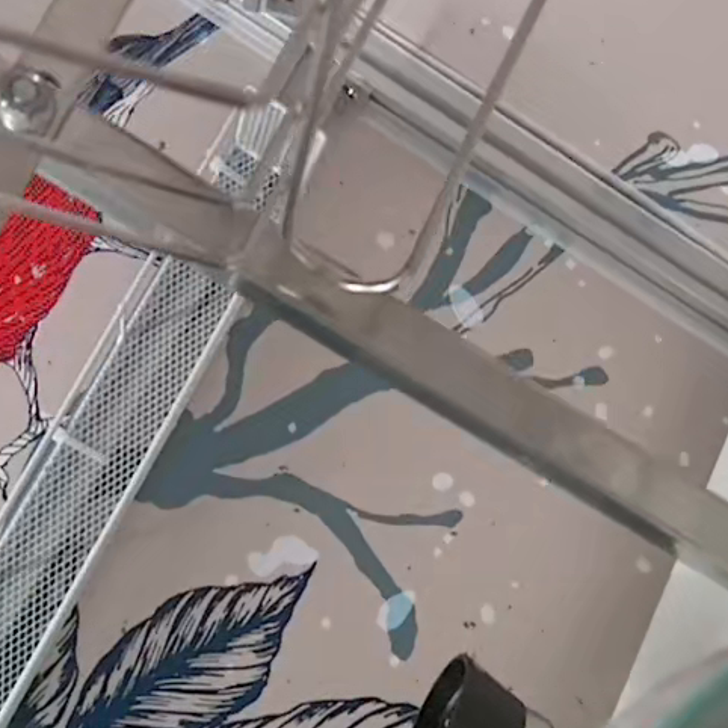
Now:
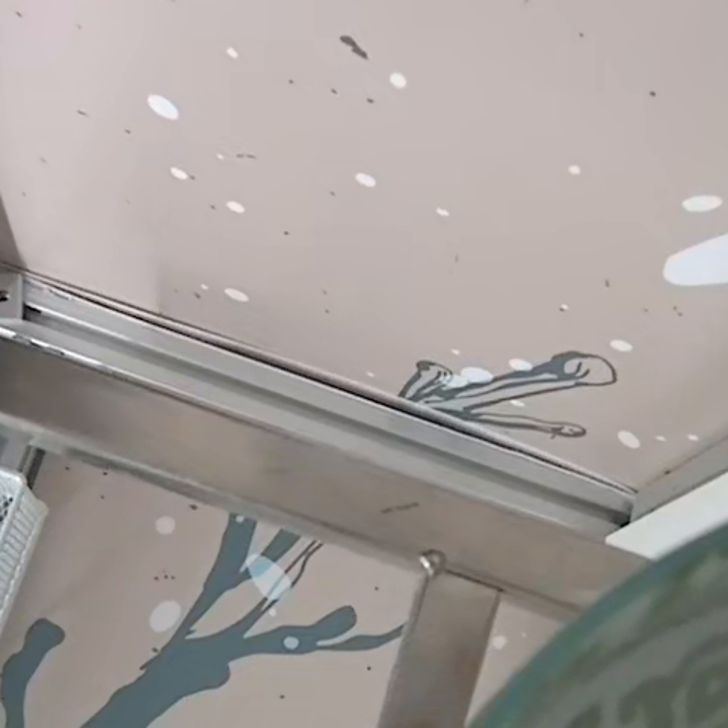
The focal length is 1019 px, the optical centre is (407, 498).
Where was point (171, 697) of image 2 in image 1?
[368, 388]
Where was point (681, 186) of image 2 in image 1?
out of view
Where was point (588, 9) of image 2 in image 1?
out of view
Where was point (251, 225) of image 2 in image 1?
out of view
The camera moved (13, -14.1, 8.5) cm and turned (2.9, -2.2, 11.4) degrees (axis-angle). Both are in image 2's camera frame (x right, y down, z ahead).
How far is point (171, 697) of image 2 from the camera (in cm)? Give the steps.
In image 1: (368, 388)
Lens distortion: small, but non-square pixels can throw off triangulation
Estimated depth: about 60.4 cm
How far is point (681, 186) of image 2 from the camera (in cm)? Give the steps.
In image 1: out of view, so can't triangulate
Estimated depth: about 35.6 cm
